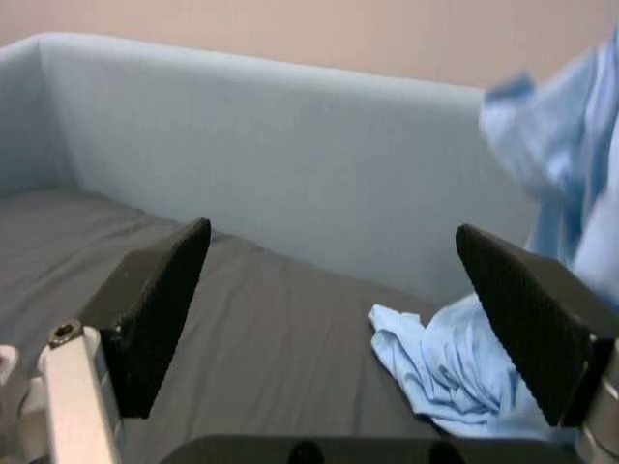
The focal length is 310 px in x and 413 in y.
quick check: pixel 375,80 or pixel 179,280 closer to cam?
The nearer one is pixel 179,280.
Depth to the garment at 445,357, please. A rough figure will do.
The depth is 46 centimetres.
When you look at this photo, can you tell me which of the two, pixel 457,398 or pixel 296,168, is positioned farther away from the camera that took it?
I think pixel 296,168.
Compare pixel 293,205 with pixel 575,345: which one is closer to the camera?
Pixel 575,345 is in front.
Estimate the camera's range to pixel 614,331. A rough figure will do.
Maybe 7 centimetres.
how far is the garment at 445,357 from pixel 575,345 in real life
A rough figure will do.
My estimate is 42 centimetres.
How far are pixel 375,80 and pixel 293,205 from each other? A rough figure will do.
Straight line: 30 centimetres.
